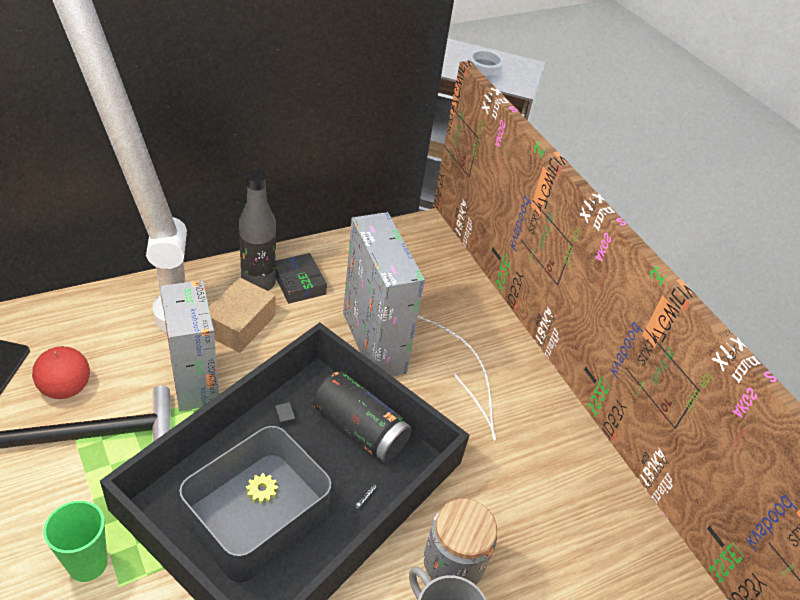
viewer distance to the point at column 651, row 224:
294.8 cm
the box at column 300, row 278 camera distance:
136.6 cm
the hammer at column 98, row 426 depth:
111.6 cm
